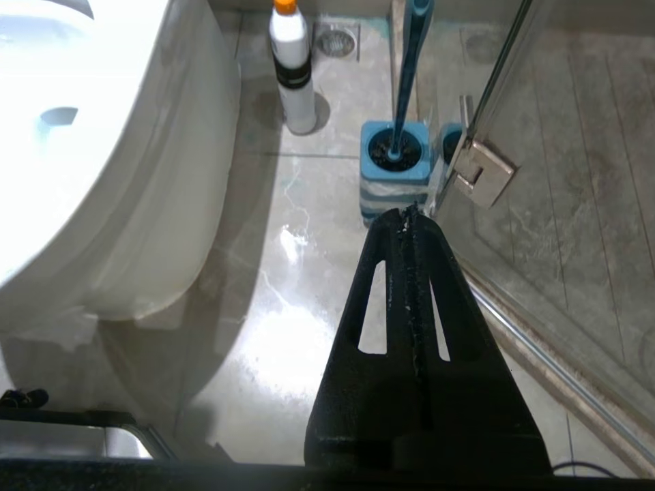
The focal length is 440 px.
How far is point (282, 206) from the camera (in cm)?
78.4
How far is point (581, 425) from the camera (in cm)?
64.9
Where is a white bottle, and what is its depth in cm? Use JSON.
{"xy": [290, 33], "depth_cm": 63.0}
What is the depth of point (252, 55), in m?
0.923
